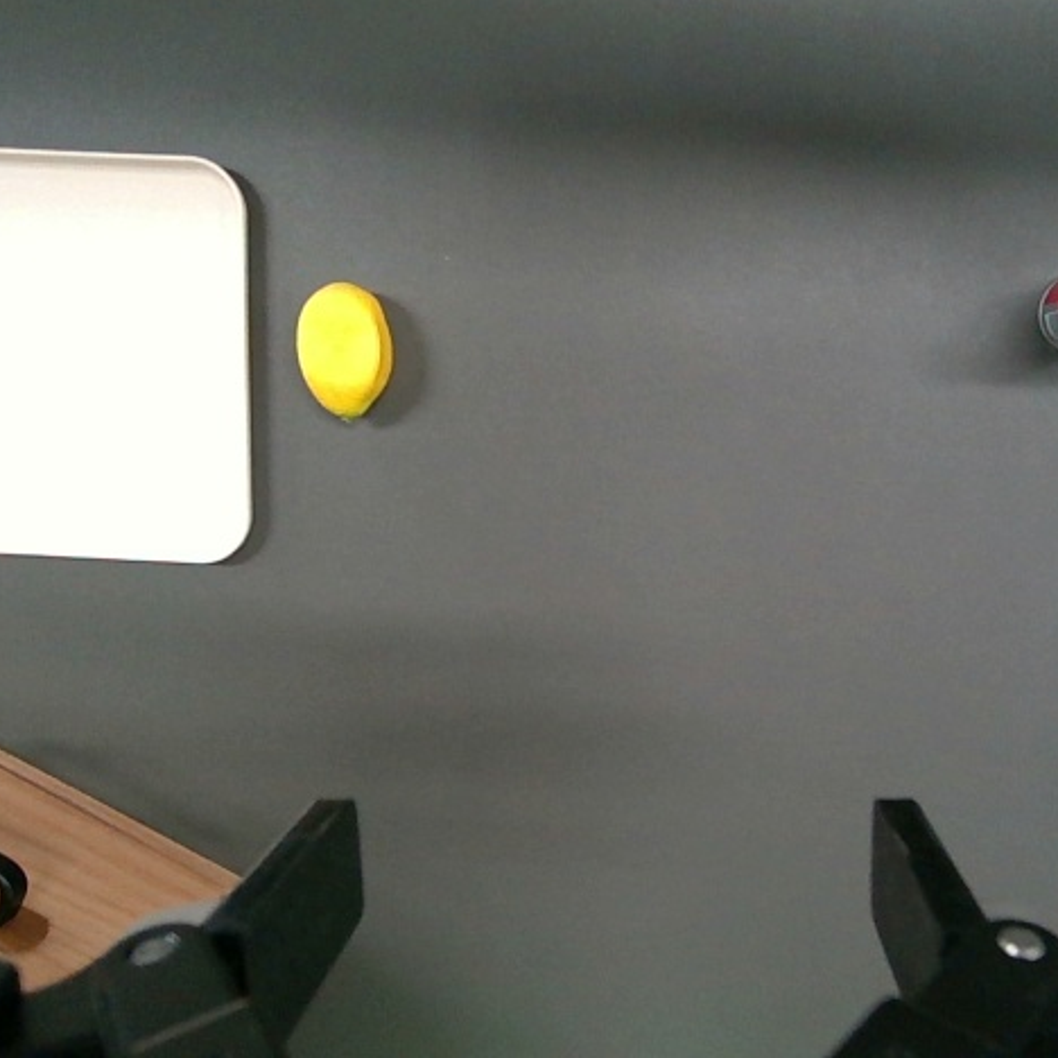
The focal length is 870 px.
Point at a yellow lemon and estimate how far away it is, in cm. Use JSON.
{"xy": [347, 351], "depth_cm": 54.7}
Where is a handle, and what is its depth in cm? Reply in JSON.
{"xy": [5, 876], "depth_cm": 49.9}
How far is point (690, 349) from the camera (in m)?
0.59
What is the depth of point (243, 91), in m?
0.57
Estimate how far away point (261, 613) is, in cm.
61.1
